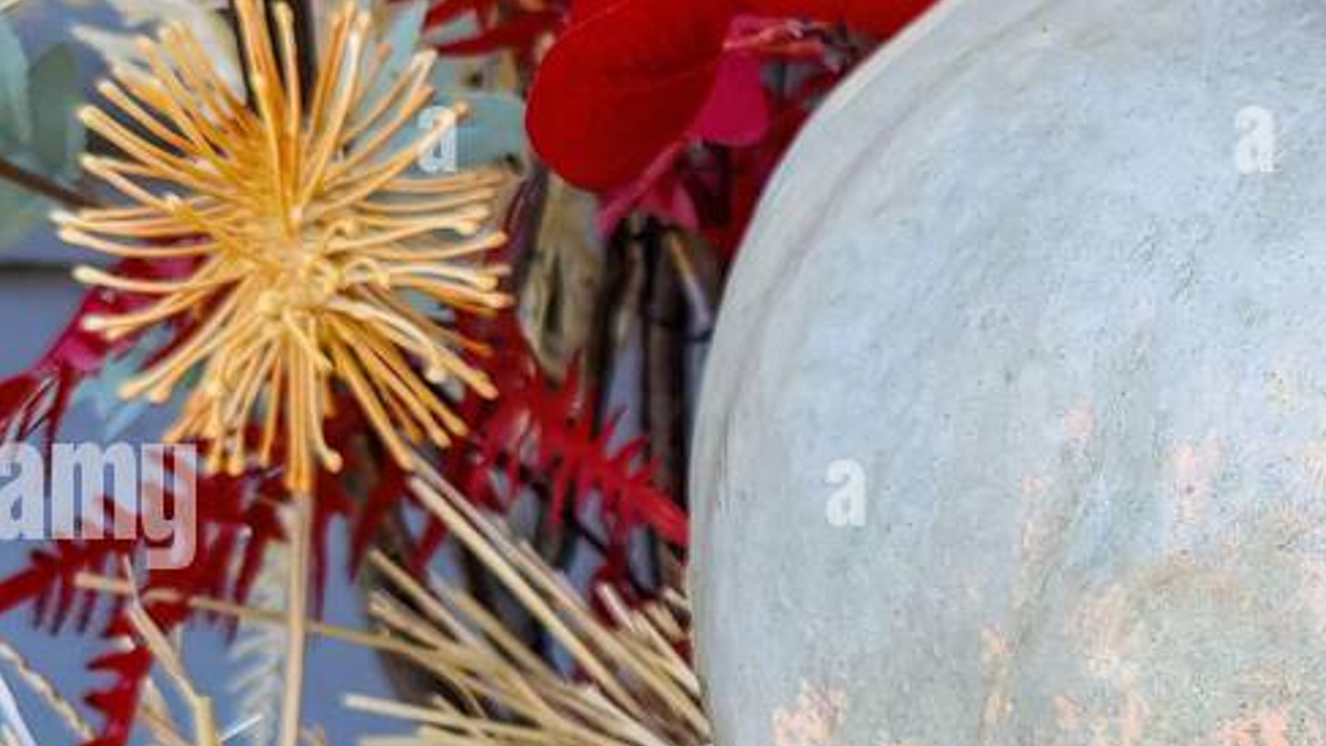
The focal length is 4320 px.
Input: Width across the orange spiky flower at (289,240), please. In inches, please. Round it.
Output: Somewhere near 5 in.
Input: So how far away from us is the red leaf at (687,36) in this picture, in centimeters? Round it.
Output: The camera is 108 cm from the red leaf at (687,36).
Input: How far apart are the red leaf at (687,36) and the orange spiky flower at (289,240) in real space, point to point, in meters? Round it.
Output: The distance is about 0.11 m.
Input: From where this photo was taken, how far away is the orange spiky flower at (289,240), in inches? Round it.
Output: The camera is 42 in from the orange spiky flower at (289,240).
